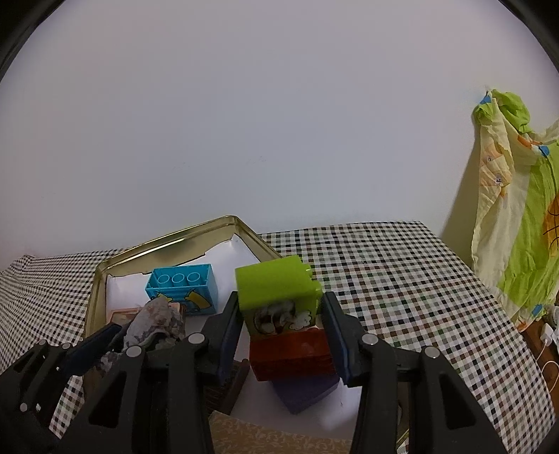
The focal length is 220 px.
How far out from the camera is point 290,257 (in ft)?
0.384

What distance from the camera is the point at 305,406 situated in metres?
0.100

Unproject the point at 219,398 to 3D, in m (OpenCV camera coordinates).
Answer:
(-0.041, 0.114, 0.108)

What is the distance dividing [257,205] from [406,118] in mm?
270

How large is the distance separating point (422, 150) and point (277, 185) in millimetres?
247

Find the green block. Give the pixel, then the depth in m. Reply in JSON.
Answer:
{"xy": [278, 294], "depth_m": 0.101}

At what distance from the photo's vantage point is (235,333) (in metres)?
0.090

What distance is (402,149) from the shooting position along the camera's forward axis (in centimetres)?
28.6

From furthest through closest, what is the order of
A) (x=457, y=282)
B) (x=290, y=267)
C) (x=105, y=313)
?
(x=457, y=282)
(x=105, y=313)
(x=290, y=267)

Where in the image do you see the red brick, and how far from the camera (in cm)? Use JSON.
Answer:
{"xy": [289, 354], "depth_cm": 10.4}

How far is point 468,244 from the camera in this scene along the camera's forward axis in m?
0.315

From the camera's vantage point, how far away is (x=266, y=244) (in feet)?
0.702

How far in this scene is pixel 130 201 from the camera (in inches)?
11.40

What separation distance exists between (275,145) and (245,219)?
11.8 cm

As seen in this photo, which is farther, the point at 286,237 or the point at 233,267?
the point at 286,237

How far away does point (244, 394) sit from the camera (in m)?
0.123

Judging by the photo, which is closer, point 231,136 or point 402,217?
point 231,136

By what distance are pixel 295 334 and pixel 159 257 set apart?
20.2cm

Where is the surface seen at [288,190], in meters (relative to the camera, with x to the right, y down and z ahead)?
(0.012, -0.053, 0.310)
